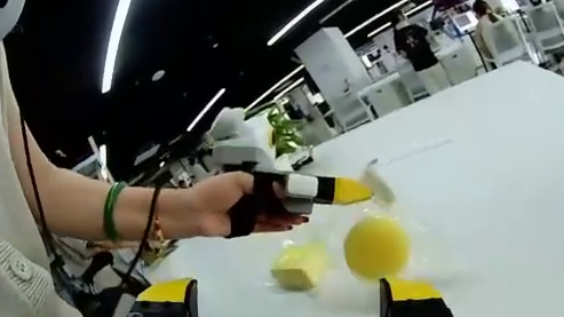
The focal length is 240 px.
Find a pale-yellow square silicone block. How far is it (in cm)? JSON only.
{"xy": [301, 264], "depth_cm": 36.5}
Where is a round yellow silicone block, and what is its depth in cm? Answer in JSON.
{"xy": [376, 247], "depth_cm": 23.9}
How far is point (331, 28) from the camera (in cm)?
518.0
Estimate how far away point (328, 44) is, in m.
5.16
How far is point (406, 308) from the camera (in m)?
0.07
